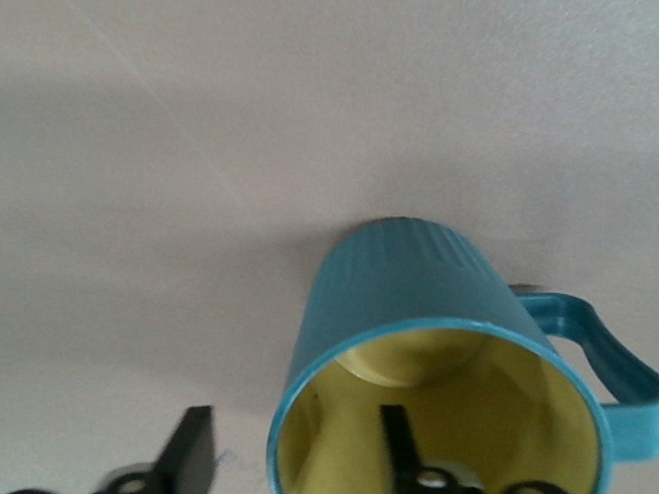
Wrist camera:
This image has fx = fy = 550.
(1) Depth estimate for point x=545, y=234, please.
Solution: roughly 0.212 metres
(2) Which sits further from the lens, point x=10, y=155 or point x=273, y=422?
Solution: point x=10, y=155
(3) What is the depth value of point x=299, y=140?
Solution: roughly 0.206 metres
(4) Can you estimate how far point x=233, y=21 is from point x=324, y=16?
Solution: roughly 0.033 metres
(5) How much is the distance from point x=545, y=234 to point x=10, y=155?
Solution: roughly 0.214 metres
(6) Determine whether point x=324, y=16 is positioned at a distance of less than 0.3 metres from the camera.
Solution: yes
